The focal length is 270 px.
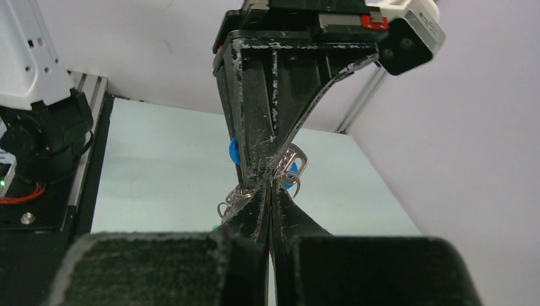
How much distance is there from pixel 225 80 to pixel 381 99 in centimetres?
77.5

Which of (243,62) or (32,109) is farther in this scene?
(32,109)

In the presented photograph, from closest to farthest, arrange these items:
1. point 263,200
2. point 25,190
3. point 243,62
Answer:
point 263,200, point 243,62, point 25,190

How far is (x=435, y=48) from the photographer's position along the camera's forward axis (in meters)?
0.192

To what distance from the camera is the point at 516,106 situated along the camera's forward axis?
54.6cm

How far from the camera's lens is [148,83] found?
68.2 cm

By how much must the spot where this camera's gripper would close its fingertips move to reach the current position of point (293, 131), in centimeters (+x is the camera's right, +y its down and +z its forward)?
(1.3, -3.1, 1.8)

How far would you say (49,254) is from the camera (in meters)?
0.340

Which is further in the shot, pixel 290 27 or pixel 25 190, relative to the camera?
pixel 25 190

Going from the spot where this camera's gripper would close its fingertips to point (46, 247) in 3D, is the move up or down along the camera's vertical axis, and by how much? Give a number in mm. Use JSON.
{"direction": "down", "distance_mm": 101}

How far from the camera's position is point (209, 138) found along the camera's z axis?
2.070ft

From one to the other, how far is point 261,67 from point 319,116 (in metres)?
0.790

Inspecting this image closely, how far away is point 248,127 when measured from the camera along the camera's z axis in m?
0.158

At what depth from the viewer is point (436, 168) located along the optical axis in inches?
26.52

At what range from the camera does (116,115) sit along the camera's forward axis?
1.882 feet

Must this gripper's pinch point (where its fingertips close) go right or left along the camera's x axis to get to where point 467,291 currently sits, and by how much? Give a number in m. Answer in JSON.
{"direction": "right", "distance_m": 0.023}

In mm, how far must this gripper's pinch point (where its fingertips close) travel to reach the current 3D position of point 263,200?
41

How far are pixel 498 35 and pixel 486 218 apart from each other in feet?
1.292

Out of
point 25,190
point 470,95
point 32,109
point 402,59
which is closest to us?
point 402,59

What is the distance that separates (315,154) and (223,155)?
10.71 inches

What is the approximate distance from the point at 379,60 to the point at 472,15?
61.5cm

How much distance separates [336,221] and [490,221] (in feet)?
1.036

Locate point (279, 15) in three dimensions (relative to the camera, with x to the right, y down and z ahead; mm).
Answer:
(4, -74, 147)

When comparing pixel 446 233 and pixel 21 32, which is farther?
pixel 446 233

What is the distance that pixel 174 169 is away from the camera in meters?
0.523

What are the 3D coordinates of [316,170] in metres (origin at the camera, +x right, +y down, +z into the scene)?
(0.115, 0.042, 0.706)

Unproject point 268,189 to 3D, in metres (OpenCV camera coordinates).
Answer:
(-0.002, 0.016, 0.124)
